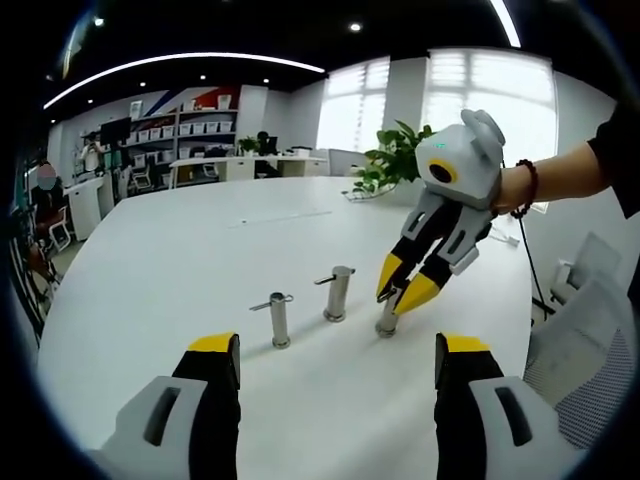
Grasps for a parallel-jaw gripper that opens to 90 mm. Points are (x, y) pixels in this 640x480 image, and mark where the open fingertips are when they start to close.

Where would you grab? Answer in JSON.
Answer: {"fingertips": [[230, 330], [316, 314]]}

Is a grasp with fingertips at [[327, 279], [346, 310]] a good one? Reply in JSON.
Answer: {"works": true}

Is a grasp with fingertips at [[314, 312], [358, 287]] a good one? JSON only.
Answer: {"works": true}

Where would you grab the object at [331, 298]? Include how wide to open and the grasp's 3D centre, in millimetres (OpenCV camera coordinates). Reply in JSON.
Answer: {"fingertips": [[302, 302], [362, 290]], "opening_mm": 70, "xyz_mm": [1, 56, 222]}

